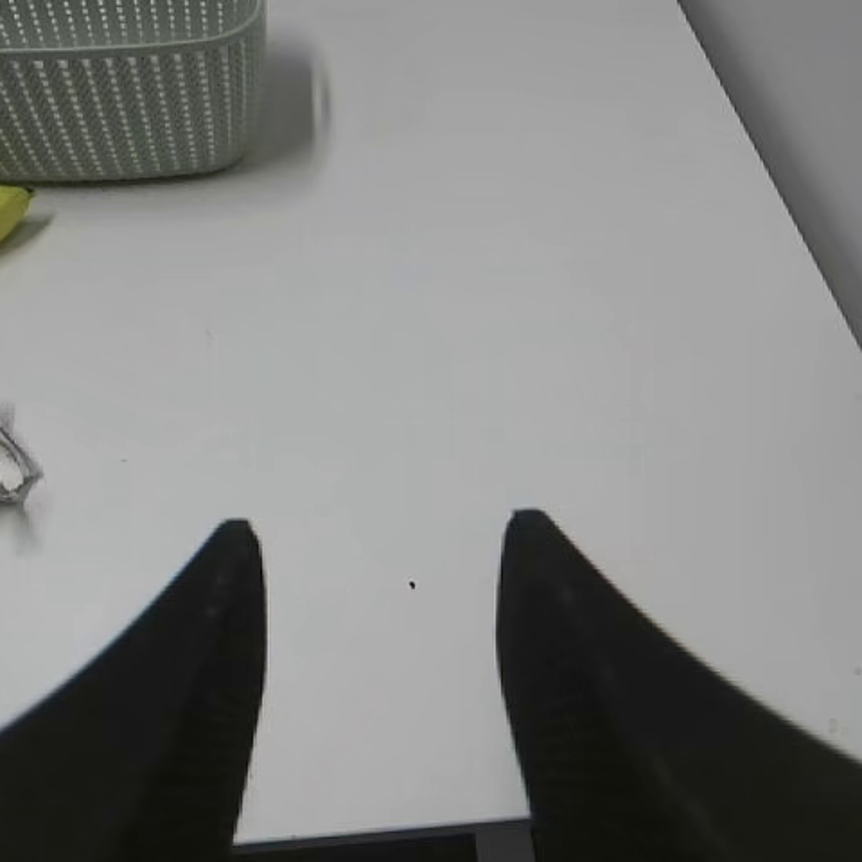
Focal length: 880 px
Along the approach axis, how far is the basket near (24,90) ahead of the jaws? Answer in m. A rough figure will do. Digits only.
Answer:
0.37
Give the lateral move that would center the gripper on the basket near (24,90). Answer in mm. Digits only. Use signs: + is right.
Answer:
-174
